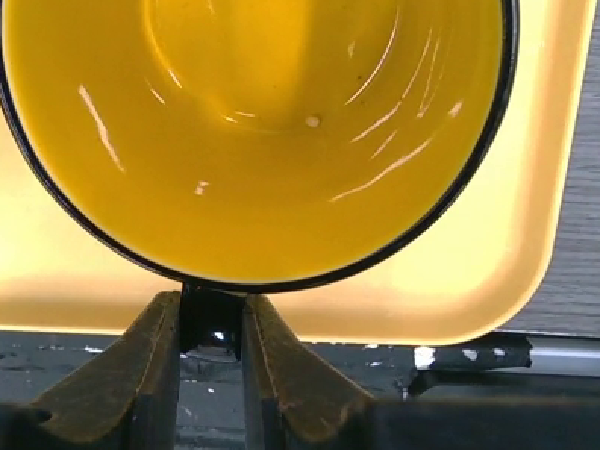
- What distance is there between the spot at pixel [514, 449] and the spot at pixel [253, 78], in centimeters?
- 13.6 cm
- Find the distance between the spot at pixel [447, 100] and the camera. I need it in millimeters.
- 118 mm
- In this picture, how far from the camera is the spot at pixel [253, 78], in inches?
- 6.2 in
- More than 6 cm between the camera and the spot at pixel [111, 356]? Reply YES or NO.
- YES
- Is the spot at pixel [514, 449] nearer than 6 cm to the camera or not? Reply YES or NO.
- YES
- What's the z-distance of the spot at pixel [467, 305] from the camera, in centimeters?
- 20.8 cm
